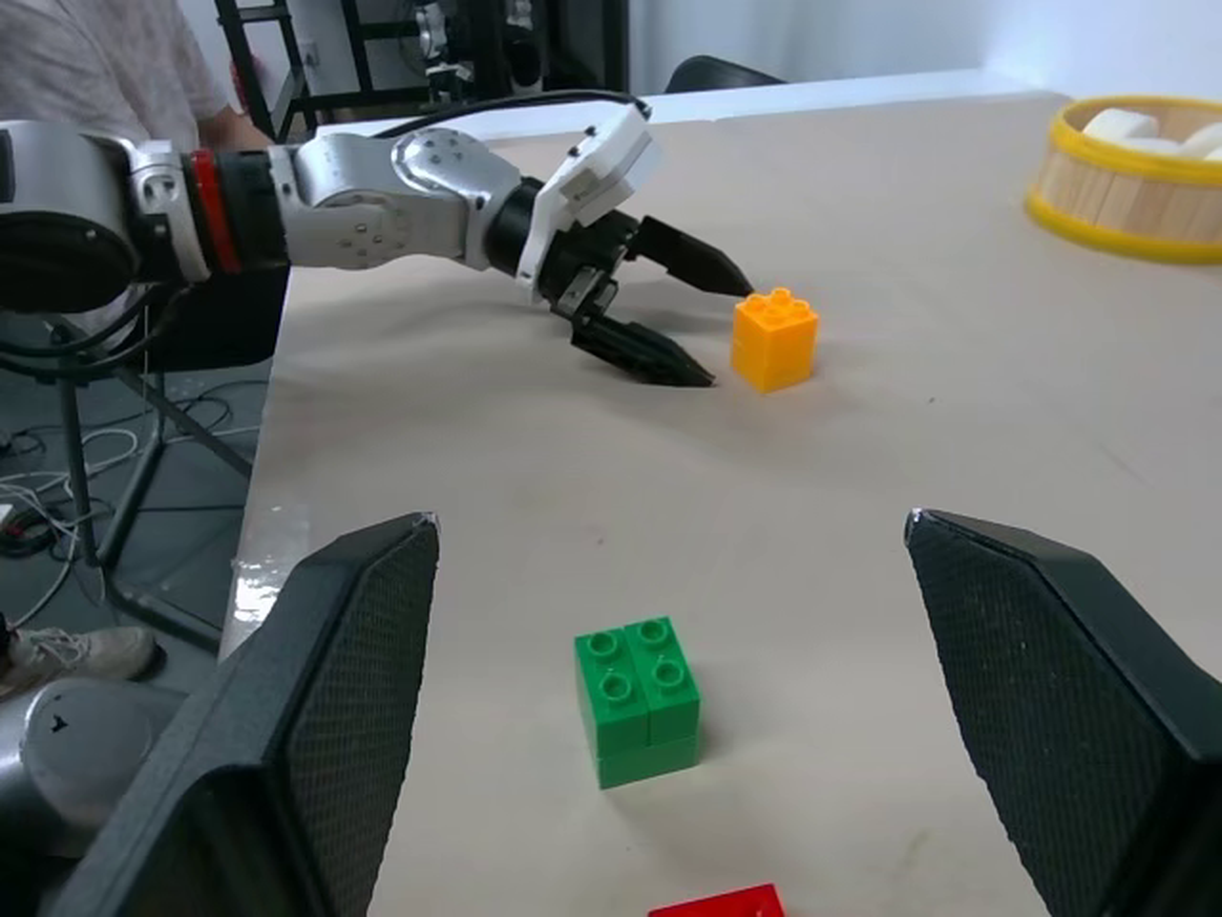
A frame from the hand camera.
Check which of the green cube and the person is farther from the camera. the person
Measure the width of the green cube from the image. Measure in m. 0.033 m
